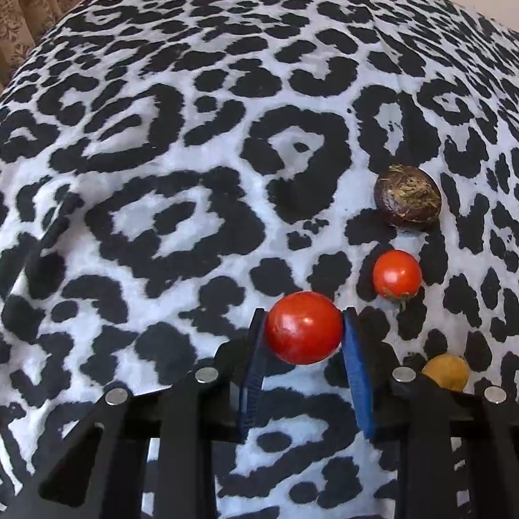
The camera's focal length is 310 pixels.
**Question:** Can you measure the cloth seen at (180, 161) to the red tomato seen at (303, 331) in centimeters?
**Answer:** Straight line: 12.4 cm.

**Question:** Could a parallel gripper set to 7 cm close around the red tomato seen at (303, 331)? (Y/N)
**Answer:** Y.

